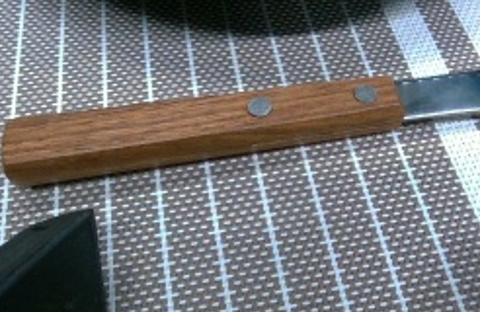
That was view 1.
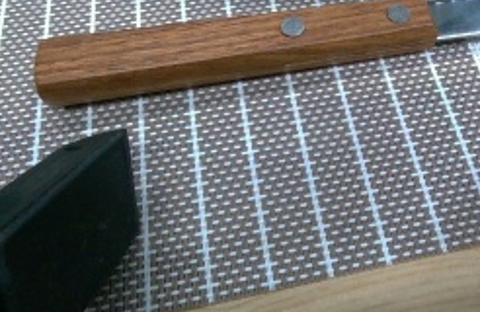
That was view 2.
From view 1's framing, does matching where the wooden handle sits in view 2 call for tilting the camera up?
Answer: no
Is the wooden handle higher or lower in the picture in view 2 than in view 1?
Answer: higher
